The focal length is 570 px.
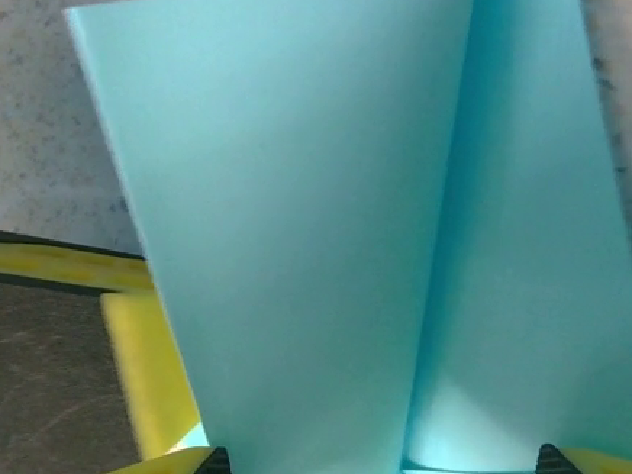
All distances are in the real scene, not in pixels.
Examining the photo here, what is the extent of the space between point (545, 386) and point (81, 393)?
0.085 meters

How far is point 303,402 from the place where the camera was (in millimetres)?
103

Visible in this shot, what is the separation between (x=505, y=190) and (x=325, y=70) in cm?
3.7

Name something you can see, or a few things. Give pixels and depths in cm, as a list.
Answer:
- plane [345,202]: 9.7 cm

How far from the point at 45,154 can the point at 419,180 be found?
14.7 cm

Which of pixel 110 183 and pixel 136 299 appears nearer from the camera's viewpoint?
pixel 136 299

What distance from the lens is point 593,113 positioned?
0.090 metres

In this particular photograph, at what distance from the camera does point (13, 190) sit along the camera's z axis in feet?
0.707

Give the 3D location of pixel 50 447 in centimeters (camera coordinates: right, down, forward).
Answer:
(-4.9, 3.9, 10.8)

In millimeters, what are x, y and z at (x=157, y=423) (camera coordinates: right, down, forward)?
(-30, 36, 111)

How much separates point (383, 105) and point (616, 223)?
0.142 feet

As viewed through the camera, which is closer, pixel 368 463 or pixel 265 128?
pixel 265 128

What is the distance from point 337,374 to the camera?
105 millimetres

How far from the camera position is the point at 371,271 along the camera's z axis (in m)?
0.102

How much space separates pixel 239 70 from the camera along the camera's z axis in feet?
0.283

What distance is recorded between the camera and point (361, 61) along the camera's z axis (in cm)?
9.2

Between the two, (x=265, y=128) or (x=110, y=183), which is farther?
(x=110, y=183)

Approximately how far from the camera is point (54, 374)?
10.6 centimetres
